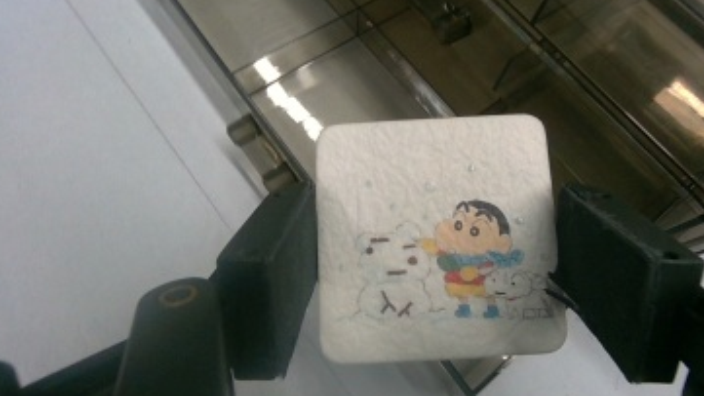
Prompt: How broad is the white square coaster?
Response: 1.9 inches or so.

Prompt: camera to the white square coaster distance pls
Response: Its depth is about 3.4 inches.

